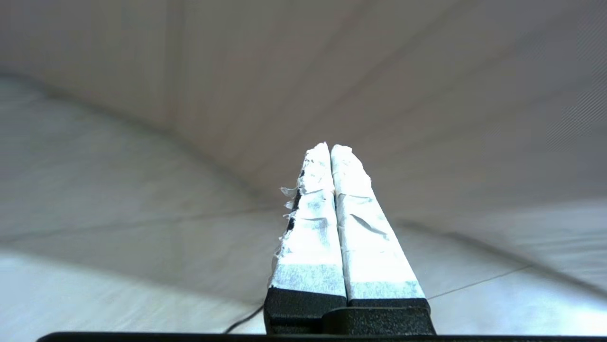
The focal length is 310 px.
1. Looking at this photo, is the surface at [61, 195] farther from the camera than the surface at [585, 179]?
yes
2. What's the camera's distance to the surface at [27, 58]? Answer in cm. Number only.
52.5
3. I want to know how far the surface at [563, 292] is from the camera. Answer in cm. Number only.
121.5
4. distance from camera to the surface at [177, 200]? Answer in cm. Number only.
71.3
5. Tell me the distance from the viewpoint to the surface at [238, 200]. Answer in cm. Number only.
77.1
